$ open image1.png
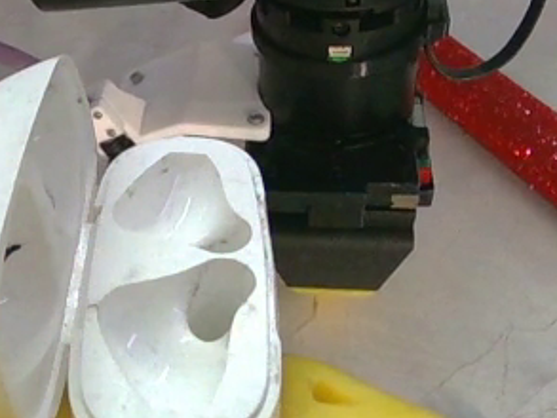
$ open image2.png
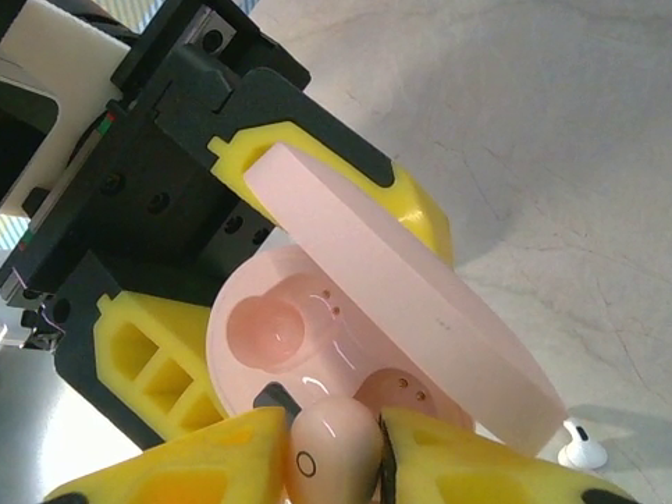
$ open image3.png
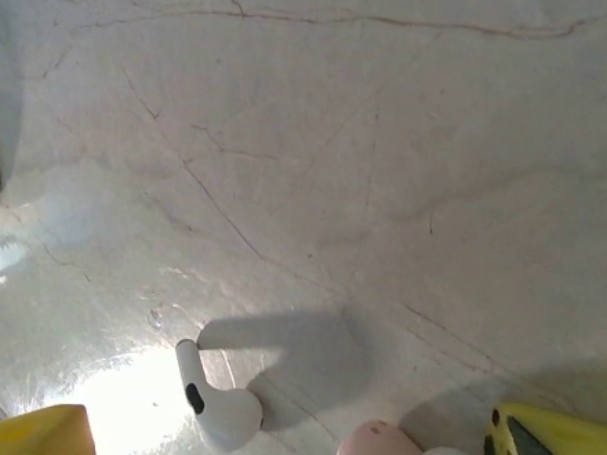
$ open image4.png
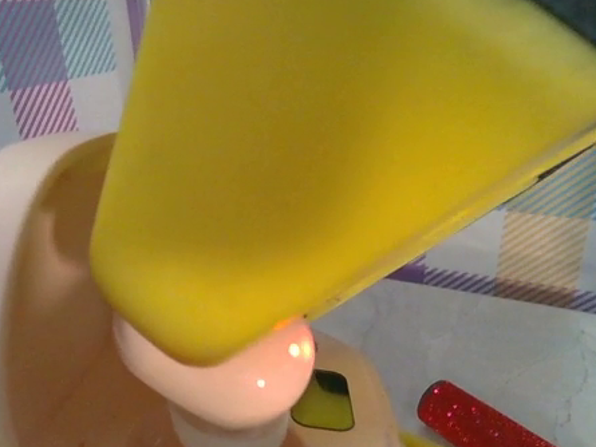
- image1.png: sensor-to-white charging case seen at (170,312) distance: 7.6cm.
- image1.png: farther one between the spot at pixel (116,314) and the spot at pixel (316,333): The spot at pixel (316,333).
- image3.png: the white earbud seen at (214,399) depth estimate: 12.9cm.
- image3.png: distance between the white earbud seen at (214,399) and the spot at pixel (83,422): 4.4cm.
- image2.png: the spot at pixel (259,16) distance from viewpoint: 59.3cm.
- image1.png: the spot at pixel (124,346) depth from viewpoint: 7.1cm.
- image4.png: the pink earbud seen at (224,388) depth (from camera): 5.3cm.
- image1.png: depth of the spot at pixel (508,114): 43.6cm.
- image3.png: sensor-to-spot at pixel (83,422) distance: 8.9cm.
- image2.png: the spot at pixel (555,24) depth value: 35.9cm.
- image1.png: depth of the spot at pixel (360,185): 25.7cm.
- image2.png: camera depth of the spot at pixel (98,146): 12.6cm.
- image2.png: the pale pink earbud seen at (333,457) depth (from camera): 8.2cm.
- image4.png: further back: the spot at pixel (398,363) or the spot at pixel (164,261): The spot at pixel (398,363).
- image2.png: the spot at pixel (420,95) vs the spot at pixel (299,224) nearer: The spot at pixel (299,224).
